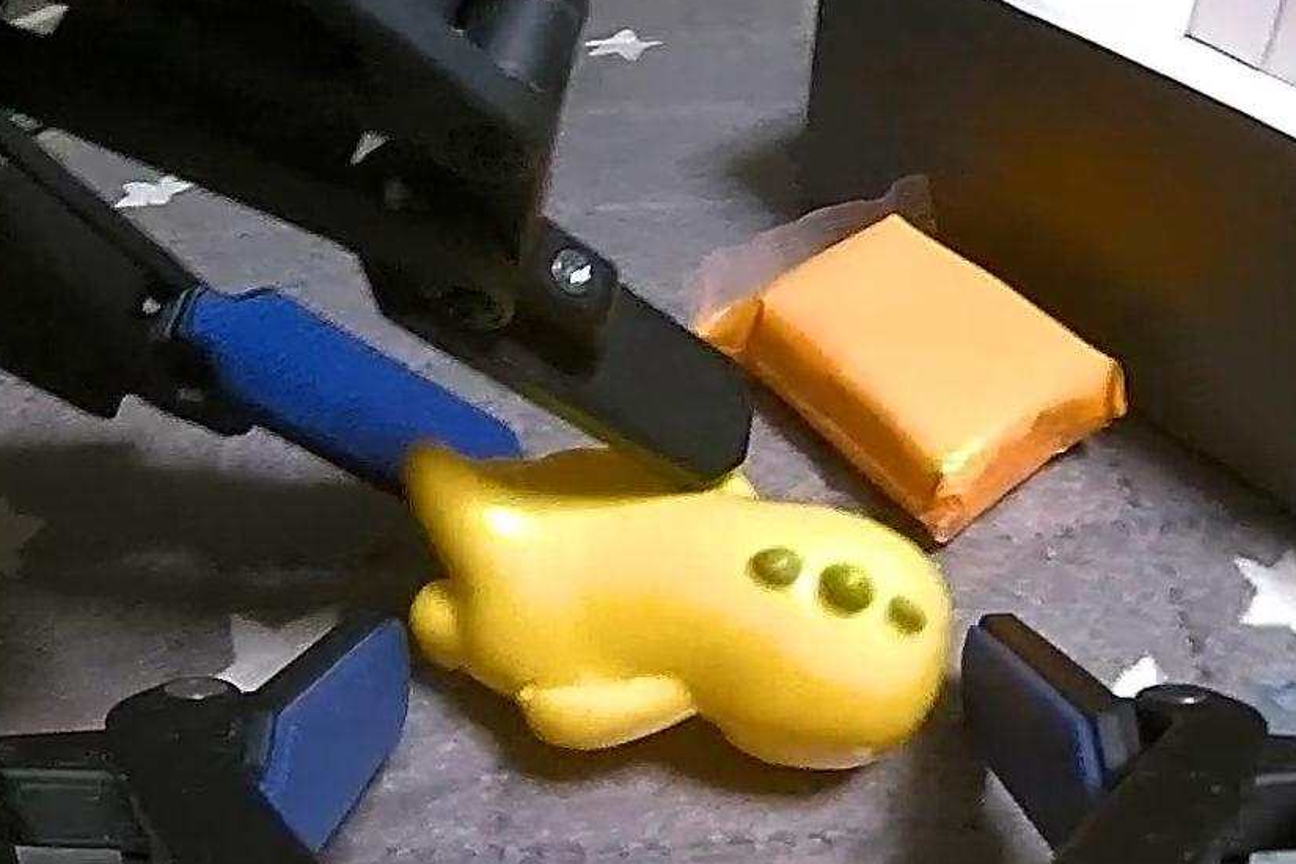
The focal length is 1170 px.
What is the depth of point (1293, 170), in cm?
16.1
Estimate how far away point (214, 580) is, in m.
0.180
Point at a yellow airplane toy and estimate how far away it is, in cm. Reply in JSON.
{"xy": [685, 611], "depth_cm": 13.9}
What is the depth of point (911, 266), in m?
0.210
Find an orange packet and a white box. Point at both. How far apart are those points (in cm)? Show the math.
Orange packet: pixel (922, 377), depth: about 19.1 cm
White box: pixel (1284, 267), depth: about 17.1 cm
Offset in the image plane: about 6.0 cm
Depth offset = 19.1 - 17.1 = 2.0 cm
Total distance = sqrt(offset in the image plane^2 + depth offset^2) = sqrt(6.0^2 + 2.0^2) = 6.3 cm
